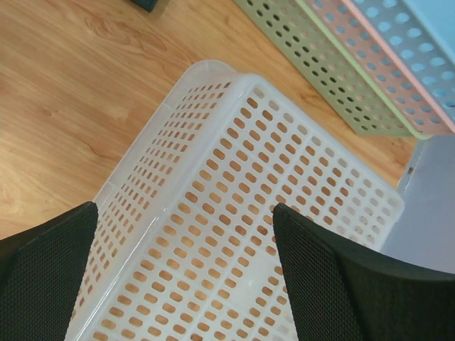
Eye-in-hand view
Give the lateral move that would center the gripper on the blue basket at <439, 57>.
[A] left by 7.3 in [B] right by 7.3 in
[B]
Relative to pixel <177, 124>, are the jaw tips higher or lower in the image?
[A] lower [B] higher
[A]
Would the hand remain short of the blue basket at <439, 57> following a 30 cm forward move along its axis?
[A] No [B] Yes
[A]
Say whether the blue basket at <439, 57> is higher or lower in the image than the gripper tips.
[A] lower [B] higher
[B]
